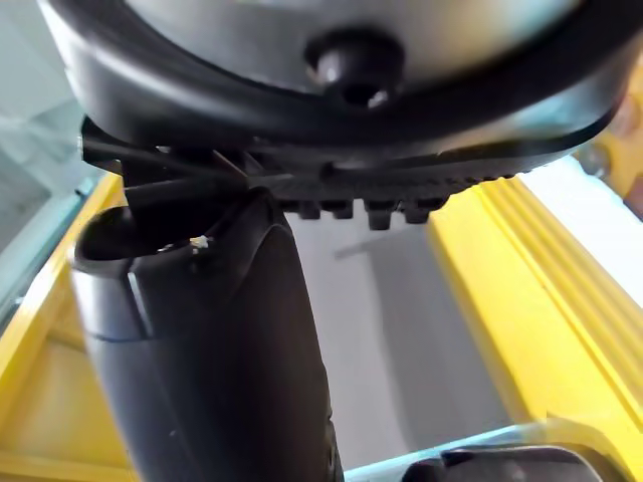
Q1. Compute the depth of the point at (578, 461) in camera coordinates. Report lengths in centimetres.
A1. 21.4

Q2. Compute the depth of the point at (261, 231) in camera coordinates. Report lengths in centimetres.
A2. 6.9

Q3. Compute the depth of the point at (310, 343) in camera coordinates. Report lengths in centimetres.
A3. 8.4

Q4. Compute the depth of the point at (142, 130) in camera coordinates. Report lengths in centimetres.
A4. 5.9

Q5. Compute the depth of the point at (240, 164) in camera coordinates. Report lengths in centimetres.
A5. 6.8

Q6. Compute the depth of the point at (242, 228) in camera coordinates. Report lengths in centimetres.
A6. 6.3

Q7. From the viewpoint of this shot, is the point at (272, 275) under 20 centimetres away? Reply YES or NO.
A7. YES.

